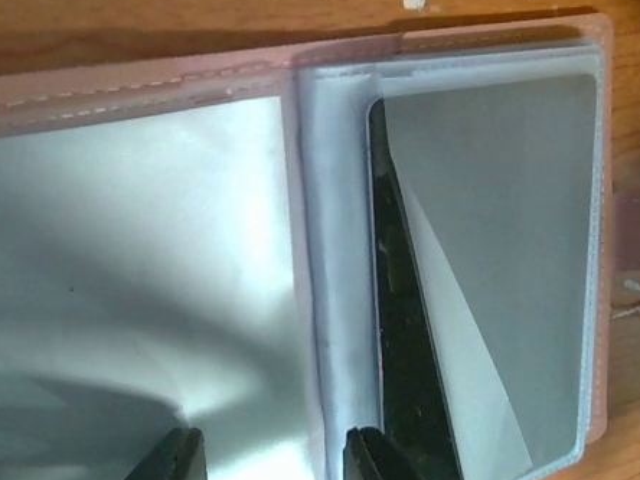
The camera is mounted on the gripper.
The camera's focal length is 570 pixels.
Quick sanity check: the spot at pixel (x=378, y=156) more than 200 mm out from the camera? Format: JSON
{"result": false}

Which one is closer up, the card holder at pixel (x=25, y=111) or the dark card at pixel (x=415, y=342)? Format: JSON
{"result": "card holder"}

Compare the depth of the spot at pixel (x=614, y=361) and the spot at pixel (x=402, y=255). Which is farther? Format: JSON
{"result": "spot at pixel (x=614, y=361)"}

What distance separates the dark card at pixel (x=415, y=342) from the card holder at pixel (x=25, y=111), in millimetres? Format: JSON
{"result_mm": 76}

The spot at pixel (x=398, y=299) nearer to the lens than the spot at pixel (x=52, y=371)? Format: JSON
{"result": false}

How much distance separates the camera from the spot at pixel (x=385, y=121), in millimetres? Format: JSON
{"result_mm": 94}

